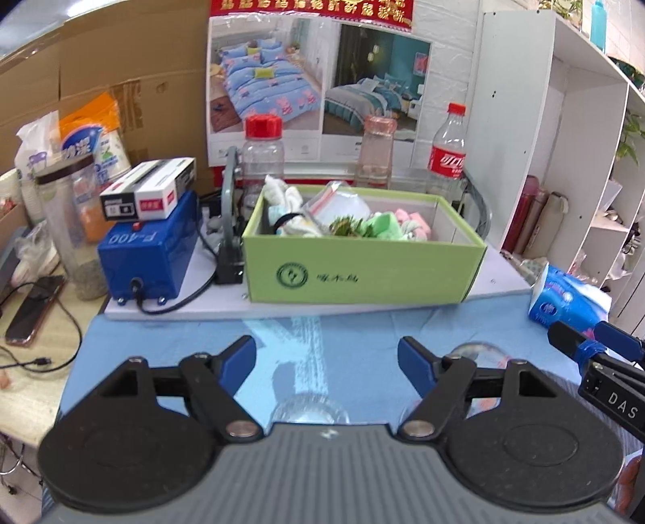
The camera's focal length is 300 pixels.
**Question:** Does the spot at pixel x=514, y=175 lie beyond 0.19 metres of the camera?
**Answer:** Yes.

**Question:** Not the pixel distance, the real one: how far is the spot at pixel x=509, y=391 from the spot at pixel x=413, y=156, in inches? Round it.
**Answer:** 23 inches.

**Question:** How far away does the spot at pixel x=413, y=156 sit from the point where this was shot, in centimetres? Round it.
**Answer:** 58 centimetres.

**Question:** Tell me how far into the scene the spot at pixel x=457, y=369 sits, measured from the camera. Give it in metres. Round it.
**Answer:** 0.09 metres.

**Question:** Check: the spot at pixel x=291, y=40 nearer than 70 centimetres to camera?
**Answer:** Yes.

